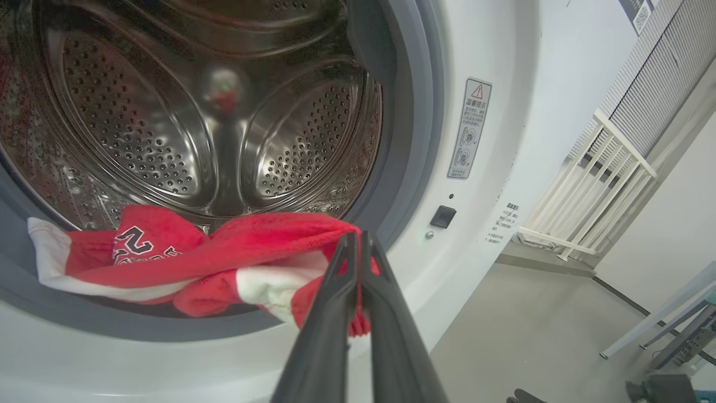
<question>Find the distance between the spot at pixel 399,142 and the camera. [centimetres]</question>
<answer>Approximately 21.1 centimetres.</answer>
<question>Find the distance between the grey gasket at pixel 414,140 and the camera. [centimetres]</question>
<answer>Approximately 20.2 centimetres.</answer>
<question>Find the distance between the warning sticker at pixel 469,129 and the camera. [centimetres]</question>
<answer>Approximately 21.6 centimetres.</answer>
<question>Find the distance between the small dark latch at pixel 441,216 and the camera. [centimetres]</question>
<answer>Approximately 25.1 centimetres.</answer>
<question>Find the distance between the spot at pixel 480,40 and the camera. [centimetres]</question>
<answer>Approximately 18.3 centimetres.</answer>
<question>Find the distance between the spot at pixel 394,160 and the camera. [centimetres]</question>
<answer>Approximately 22.1 centimetres.</answer>
